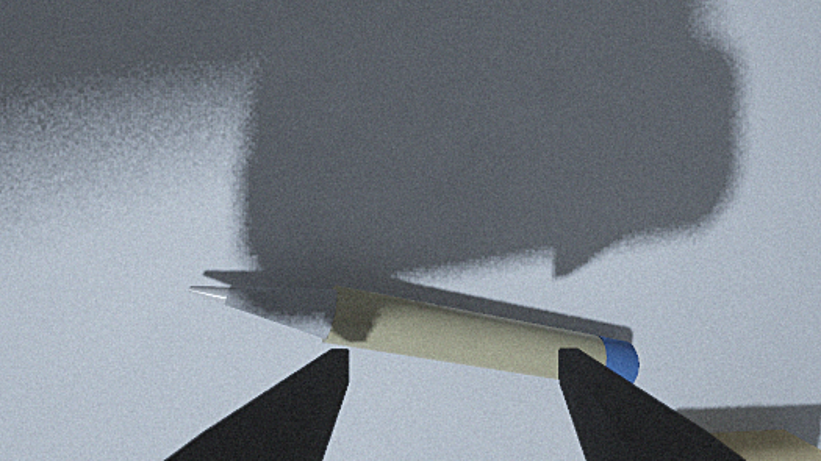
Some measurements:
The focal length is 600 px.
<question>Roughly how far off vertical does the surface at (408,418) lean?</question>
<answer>approx. 90°</answer>
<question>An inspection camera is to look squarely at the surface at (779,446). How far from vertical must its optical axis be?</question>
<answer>approx. 90°</answer>
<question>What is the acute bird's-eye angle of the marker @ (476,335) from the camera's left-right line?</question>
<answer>approx. 15°</answer>
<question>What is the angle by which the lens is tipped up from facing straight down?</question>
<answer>approx. 17°</answer>
